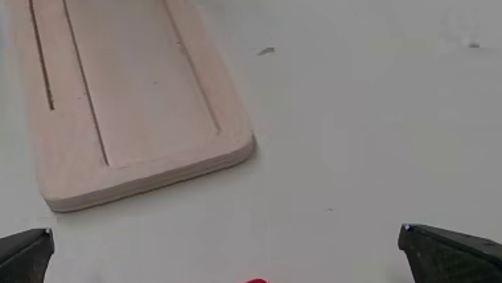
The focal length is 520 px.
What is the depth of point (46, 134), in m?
0.16
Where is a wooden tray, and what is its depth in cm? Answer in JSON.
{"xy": [135, 109], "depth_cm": 16.0}
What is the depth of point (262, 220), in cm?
14.3
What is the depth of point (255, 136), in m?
0.16
